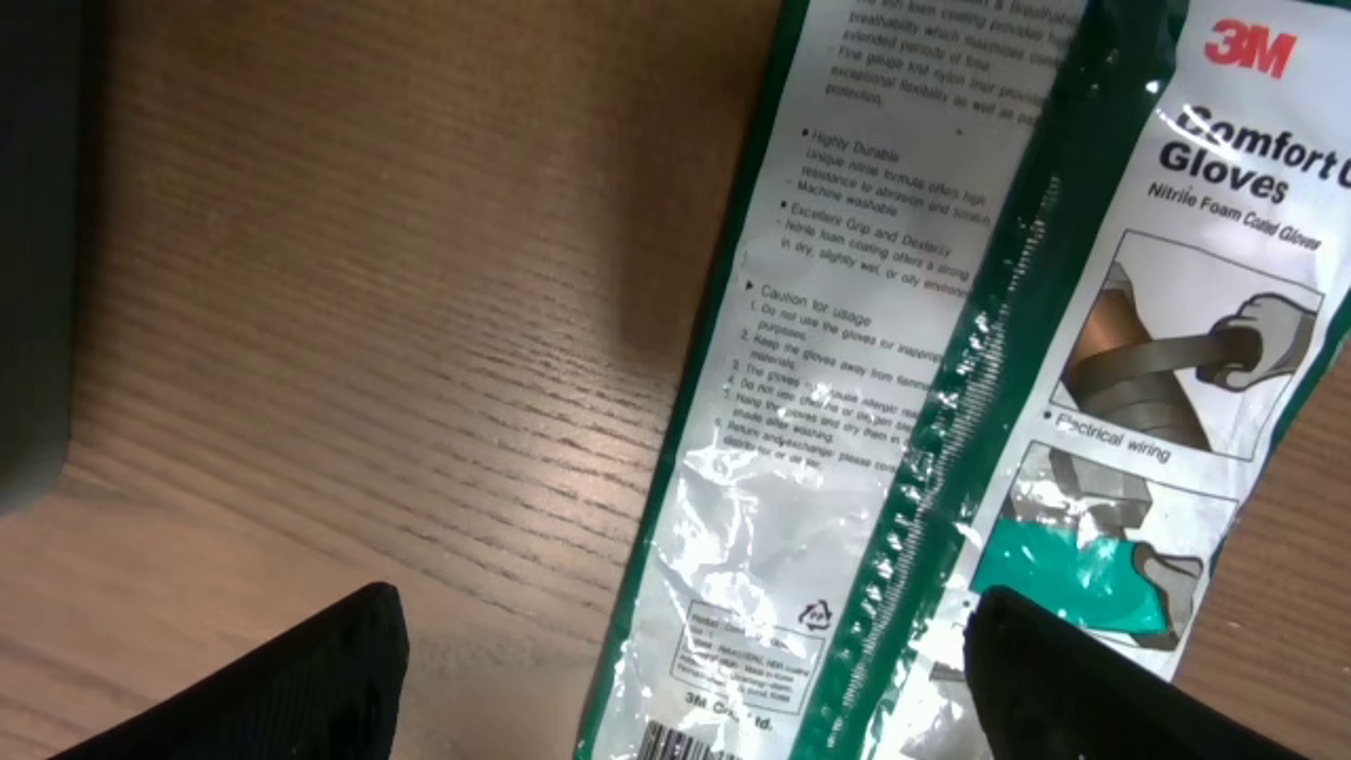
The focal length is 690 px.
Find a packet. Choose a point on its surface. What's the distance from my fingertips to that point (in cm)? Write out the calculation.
Where the fingertips would meet: at (674, 623), depth ~ 9.5 cm
Packet: at (997, 389), depth ~ 15.3 cm
Ahead = object depth - fingertip depth = 15.3 - 9.5 = 5.8 cm
Right of the fingertips ~ 7.2 cm
Down from the fingertips ~ -3.2 cm
Distance = sqrt(ahead**2 + right**2 + down**2) = sqrt(5.8**2 + 7.2**2 + (-3.2)**2) = 9.8 cm
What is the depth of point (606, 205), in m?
0.160
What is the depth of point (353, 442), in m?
0.179
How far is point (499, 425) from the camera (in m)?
0.175
